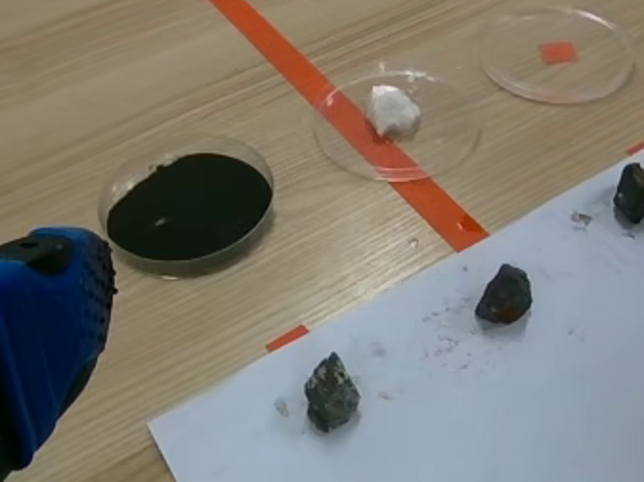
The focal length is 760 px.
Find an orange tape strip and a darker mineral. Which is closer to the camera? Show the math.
Orange tape strip: pixel (427, 197), depth: about 38.4 cm
Darker mineral: pixel (507, 297), depth: about 32.3 cm
Compare the depths: 32.3 < 38.4
Closer to the camera: darker mineral
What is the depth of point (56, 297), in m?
0.099
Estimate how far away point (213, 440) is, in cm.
30.3
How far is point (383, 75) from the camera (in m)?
0.450
